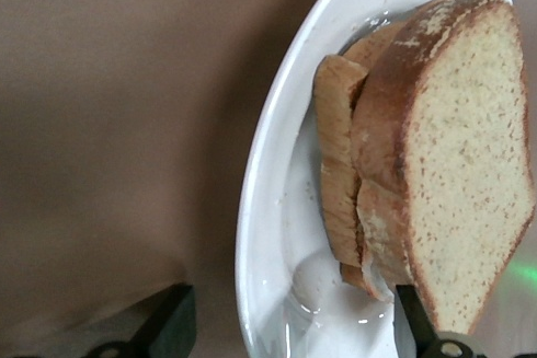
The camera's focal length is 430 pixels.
Query: Should a planner that only sees the left half of the picture be able to grasp the bread near (438, 130)?
Result: No.
Query: Shifting the gripper to the camera's right: is that moving closer to the bread near (438, 130)?
Result: Yes.
